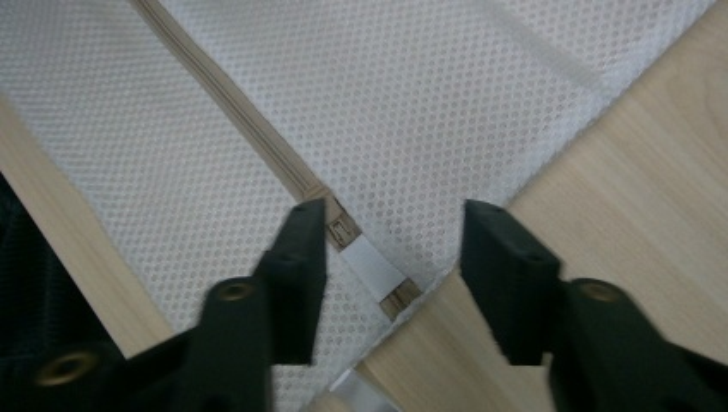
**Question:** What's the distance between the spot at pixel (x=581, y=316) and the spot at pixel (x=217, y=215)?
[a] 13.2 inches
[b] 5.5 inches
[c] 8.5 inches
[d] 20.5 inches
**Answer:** b

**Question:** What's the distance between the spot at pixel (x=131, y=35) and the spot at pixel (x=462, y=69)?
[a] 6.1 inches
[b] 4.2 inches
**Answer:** a

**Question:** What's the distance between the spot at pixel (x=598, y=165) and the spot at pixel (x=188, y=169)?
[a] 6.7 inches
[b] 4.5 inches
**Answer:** a

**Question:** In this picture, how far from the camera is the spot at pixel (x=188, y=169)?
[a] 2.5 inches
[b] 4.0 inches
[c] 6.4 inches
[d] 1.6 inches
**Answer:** c

